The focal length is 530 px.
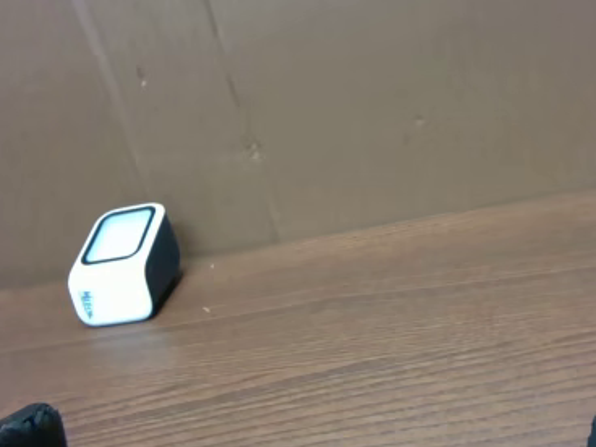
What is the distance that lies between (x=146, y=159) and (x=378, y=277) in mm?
319

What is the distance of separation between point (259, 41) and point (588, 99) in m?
0.35

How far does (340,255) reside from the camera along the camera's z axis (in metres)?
0.58

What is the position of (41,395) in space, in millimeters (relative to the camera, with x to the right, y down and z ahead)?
(-228, 155, 481)

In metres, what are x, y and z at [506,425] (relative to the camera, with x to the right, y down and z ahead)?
(0.128, 0.124, 0.310)

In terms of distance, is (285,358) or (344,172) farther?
(344,172)

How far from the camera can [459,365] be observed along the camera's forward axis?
1.212ft

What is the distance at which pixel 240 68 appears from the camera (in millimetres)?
584

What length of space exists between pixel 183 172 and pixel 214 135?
64mm

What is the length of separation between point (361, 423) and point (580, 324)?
180 millimetres

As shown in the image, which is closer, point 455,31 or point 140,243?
point 455,31

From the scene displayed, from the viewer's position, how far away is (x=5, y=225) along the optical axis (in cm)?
72.7

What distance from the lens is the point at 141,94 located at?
616mm

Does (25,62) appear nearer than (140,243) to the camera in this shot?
No

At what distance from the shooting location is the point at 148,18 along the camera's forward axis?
1.897 ft

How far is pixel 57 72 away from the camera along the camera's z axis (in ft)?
2.04

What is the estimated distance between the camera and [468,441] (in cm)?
30.6

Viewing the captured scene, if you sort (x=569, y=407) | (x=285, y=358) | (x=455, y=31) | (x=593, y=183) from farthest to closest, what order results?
(x=593, y=183) → (x=455, y=31) → (x=285, y=358) → (x=569, y=407)

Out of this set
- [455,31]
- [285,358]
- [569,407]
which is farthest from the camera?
[455,31]

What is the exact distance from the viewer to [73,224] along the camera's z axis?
70.6 cm

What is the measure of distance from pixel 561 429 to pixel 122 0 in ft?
1.86

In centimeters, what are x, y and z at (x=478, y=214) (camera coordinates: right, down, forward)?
(20.7, -1.0, 58.6)

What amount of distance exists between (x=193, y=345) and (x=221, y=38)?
32.2 centimetres
